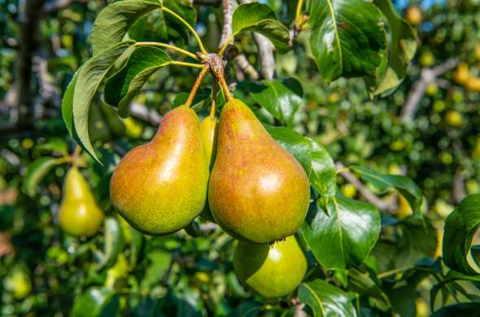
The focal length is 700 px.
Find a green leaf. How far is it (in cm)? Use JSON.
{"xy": [89, 91], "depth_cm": 50.3}
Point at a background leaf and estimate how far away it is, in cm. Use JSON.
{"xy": [308, 158], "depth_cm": 51.5}
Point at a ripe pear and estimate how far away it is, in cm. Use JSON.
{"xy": [255, 180], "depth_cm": 45.7}
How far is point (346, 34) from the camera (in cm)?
59.8
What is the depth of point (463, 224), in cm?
50.2
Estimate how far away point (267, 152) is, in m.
0.472
